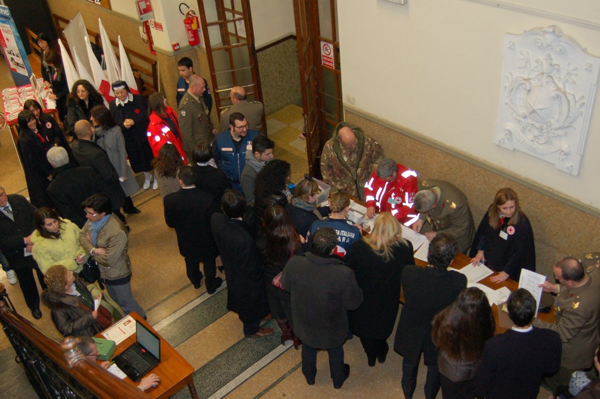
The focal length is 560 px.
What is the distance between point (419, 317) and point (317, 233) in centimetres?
96

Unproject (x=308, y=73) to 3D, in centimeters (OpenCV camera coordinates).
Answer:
(11, -154, 699)

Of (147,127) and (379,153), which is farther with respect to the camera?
(147,127)

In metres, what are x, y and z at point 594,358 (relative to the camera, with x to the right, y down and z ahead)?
(1.86, 1.01, 3.53)

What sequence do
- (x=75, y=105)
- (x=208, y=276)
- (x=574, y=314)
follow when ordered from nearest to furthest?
(x=574, y=314), (x=208, y=276), (x=75, y=105)

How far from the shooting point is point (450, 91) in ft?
17.1

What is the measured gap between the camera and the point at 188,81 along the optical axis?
286 inches

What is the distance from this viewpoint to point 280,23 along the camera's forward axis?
8.68 meters

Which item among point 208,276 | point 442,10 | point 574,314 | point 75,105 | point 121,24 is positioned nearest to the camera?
point 574,314

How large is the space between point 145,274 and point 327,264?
3090 millimetres

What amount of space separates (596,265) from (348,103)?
10.6 feet

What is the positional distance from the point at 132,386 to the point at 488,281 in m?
3.33

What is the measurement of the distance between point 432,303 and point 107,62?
610cm

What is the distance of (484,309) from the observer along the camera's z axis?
3628 millimetres

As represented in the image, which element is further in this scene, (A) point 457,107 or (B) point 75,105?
(B) point 75,105

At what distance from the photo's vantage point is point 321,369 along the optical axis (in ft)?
16.5

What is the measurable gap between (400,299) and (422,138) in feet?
5.69

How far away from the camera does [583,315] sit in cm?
381

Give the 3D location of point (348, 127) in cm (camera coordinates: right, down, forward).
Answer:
(50, -74, 581)

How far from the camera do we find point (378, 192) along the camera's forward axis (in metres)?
5.45

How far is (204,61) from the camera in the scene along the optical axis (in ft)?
28.1

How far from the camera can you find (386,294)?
4.35 metres

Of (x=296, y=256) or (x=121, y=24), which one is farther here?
(x=121, y=24)
